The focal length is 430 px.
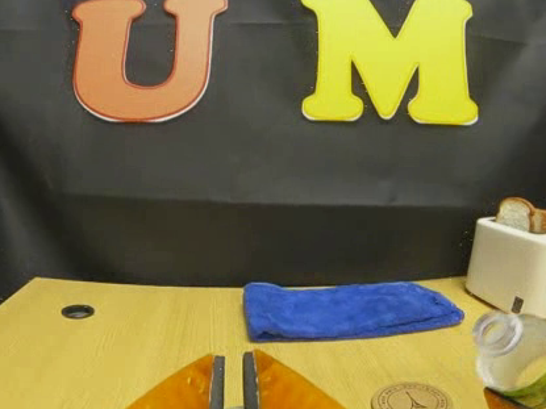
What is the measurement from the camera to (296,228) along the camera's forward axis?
74.0 cm

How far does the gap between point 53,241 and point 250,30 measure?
0.603 metres

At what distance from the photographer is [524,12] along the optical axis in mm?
690

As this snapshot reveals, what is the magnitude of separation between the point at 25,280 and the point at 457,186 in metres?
0.882

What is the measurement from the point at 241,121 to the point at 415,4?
0.435 meters

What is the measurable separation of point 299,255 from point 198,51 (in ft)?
1.526

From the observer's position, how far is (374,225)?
0.741 m

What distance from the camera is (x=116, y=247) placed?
745 millimetres

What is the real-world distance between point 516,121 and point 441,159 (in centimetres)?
18.9

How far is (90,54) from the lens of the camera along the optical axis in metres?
0.715

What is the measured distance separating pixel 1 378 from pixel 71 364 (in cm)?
9.2

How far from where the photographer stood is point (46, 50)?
2.303ft

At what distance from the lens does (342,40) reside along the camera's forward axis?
2.338 ft

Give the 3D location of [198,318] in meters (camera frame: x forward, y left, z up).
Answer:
(0.617, 0.112, -0.201)

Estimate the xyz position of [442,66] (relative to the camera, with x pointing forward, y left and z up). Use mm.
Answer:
(710, -327, 289)

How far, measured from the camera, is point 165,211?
2.407 ft

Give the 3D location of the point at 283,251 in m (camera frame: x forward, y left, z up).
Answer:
(0.749, -0.020, -0.096)

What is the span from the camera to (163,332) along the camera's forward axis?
56.3 cm
